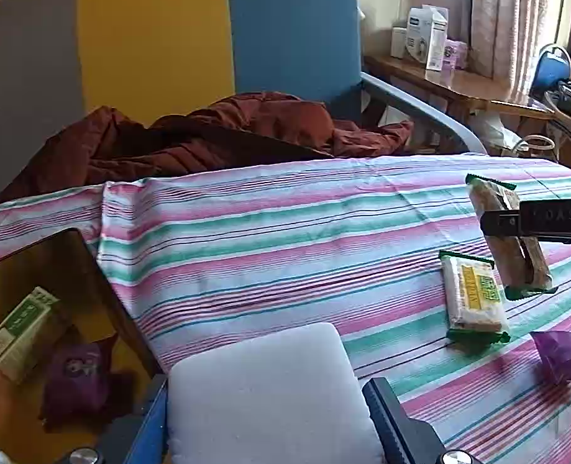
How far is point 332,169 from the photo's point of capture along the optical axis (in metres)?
0.506

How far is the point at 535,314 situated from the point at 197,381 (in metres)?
0.342

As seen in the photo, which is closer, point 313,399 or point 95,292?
point 313,399

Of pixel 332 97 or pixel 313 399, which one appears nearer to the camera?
pixel 313 399

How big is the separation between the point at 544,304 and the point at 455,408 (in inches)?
7.21

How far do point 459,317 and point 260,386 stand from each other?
235 millimetres

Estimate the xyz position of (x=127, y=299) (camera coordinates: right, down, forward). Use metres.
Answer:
(-0.134, 0.055, 0.302)

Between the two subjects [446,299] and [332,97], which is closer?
[446,299]

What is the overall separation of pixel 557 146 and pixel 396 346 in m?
1.805

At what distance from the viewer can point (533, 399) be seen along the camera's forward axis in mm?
227

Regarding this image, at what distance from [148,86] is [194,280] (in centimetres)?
72.0

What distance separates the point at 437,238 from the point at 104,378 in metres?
0.346

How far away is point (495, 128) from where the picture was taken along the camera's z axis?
41.75 inches

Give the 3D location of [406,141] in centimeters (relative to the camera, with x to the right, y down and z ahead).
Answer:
(23.6, -18.3, 71.5)

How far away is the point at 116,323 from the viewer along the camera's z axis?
0.252 meters

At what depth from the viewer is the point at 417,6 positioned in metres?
1.270

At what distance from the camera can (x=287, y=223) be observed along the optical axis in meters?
0.395

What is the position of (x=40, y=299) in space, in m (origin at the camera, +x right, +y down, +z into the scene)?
(-0.183, 0.045, 0.241)

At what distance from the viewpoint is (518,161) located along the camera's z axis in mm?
638

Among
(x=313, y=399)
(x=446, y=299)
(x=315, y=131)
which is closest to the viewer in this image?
(x=313, y=399)

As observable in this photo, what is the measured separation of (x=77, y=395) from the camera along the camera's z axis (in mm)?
190

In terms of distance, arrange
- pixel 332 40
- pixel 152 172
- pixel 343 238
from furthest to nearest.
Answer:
pixel 332 40, pixel 152 172, pixel 343 238

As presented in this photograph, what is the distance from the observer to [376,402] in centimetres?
9.4
